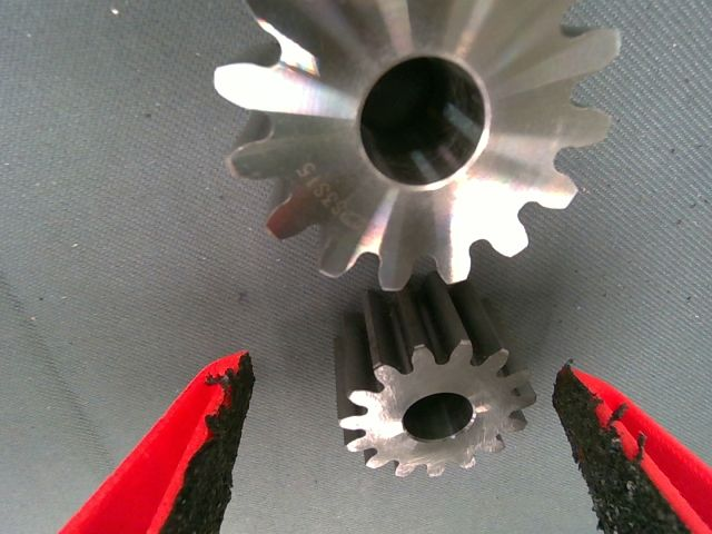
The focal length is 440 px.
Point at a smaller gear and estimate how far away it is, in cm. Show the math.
Position in the image: (428, 389)
Edge pixels: (337, 403), (507, 355)
Size in the image = √((507 - 337)² + (403 - 355)²) = 177 px
Actual size ≈ 3.7 cm
Depth = focal length · actual size / size in the image = 440 · 3.7 / 177 = 9.2 cm
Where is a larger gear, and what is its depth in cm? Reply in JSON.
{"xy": [416, 119], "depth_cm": 8.2}
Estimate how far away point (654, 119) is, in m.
0.090
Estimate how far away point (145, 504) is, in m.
0.061
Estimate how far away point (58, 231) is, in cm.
8.9
